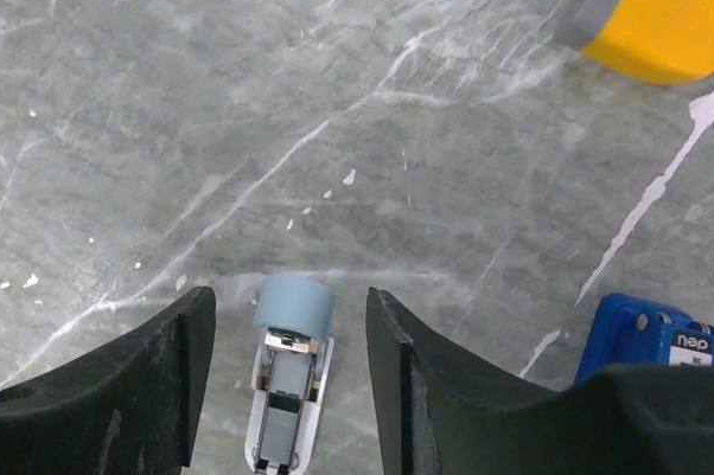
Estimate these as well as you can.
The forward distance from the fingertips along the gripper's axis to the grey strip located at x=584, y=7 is ninety millimetres.
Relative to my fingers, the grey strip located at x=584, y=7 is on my right.
